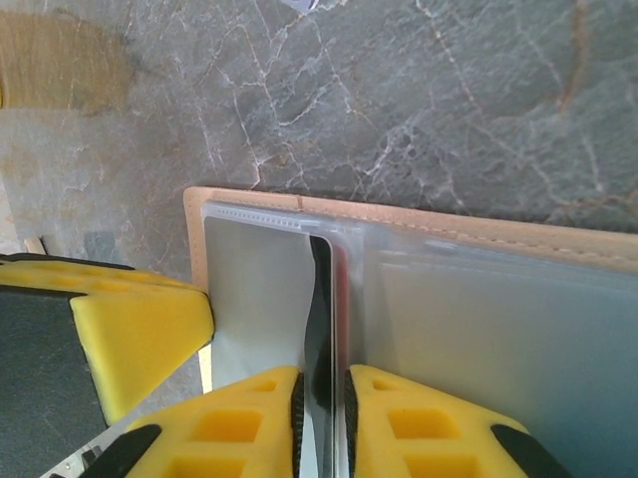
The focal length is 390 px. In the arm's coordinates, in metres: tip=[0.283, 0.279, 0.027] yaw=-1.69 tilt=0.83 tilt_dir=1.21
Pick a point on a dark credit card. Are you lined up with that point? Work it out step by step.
Dark credit card: pixel (321, 300)
Where the gripper would land if lowered vertically: (335, 375)
Gap right in the image ~ -0.006 m
Gap up in the image ~ 0.018 m
Image right, in the arm's axes = (cos(yaw), sin(yaw)) = (cos(-1.69), sin(-1.69)) = (-0.119, -0.993)
Image up, in the arm's axes = (-sin(yaw), cos(yaw)) = (0.993, -0.119)
Move = gap right * image right + gap up * image up = -0.006 * (-0.119, -0.993) + 0.018 * (0.993, -0.119) = (0.019, 0.004) m
New position = tip + move = (0.283, 0.279) + (0.019, 0.004) = (0.302, 0.283) m
Length of the move = sqrt(0.019**2 + 0.004**2) = 0.019 m
Lined up (within 0.02 m)? 0.019 < 0.02, so yes
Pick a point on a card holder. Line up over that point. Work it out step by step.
Card holder: pixel (449, 227)
Where the gripper would land if lowered vertically: (335, 375)
Gap right in the image ~ 0.023 m
Gap up in the image ~ 0.041 m
Image right, in the arm's axes = (cos(yaw), sin(yaw)) = (cos(-1.69), sin(-1.69)) = (-0.119, -0.993)
Image up, in the arm's axes = (-sin(yaw), cos(yaw)) = (0.993, -0.119)
Move = gap right * image right + gap up * image up = 0.023 * (-0.119, -0.993) + 0.041 * (0.993, -0.119) = (0.038, -0.028) m
New position = tip + move = (0.283, 0.279) + (0.038, -0.028) = (0.321, 0.251) m
Length of the move = sqrt(0.038**2 + (-0.028)**2) = 0.047 m
Already lined up (within 0.02 m)? 0.047 >= 0.02, so no
